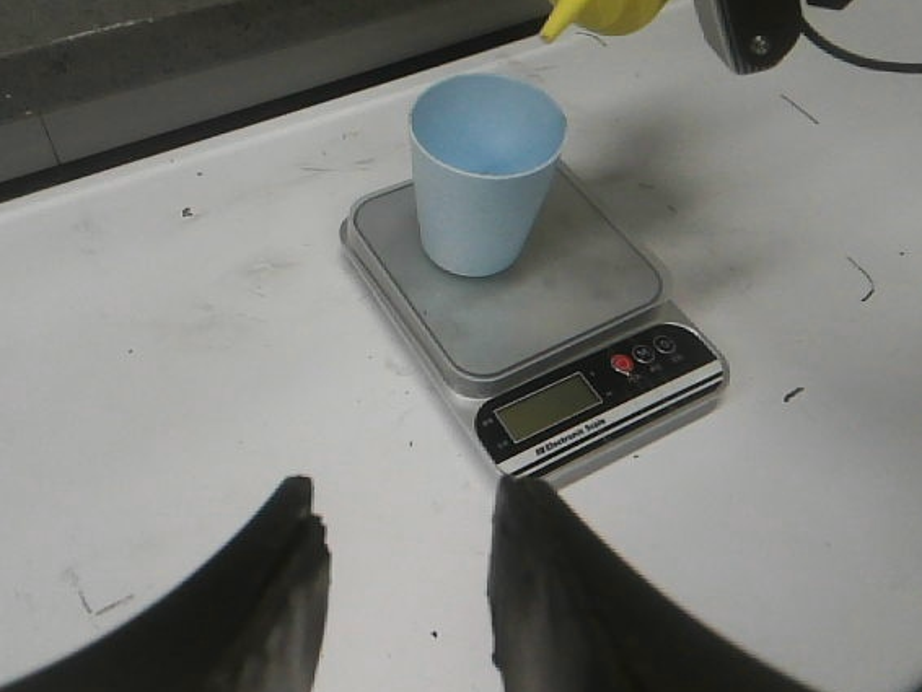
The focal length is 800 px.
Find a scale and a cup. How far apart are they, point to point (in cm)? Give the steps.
Scale: at (564, 359), depth ≈ 42.0 cm
Cup: at (487, 134), depth ≈ 42.1 cm
Difference in the image plane ≈ 12.5 cm
Depth difference = 42.1 − 42.0 = 0.1 cm
Total distance = √(difference in the image plane² + depth difference²) = √(12.5² + 0.1²) = 12.5 cm
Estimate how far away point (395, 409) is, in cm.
42.6
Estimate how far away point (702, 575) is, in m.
0.379
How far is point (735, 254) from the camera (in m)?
0.505
